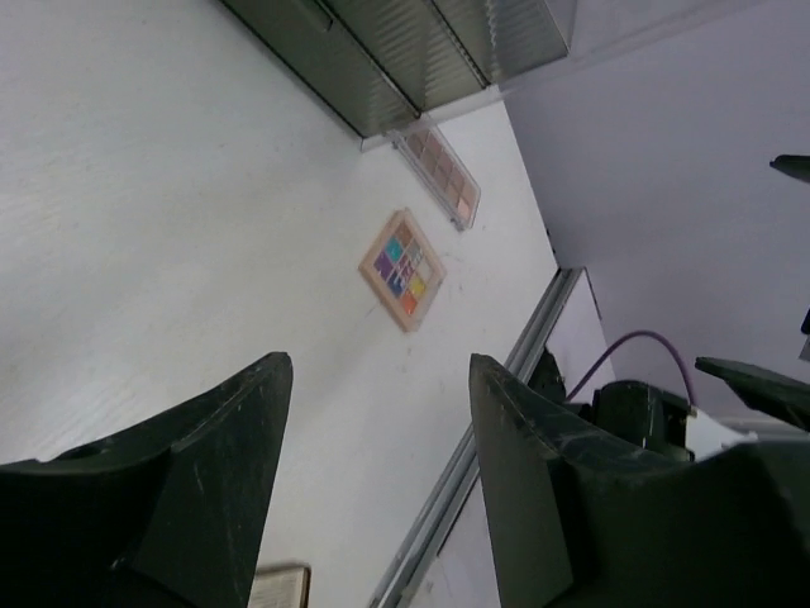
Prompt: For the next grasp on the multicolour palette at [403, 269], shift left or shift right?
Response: right

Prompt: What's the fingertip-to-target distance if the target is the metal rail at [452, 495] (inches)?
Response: 12.2 inches

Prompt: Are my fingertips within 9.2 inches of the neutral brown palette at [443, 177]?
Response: no

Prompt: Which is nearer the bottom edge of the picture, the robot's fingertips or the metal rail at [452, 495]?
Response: the metal rail at [452, 495]

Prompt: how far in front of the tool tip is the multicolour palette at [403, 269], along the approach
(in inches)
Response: 7.6 inches

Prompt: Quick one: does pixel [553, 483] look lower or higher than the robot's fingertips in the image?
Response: lower

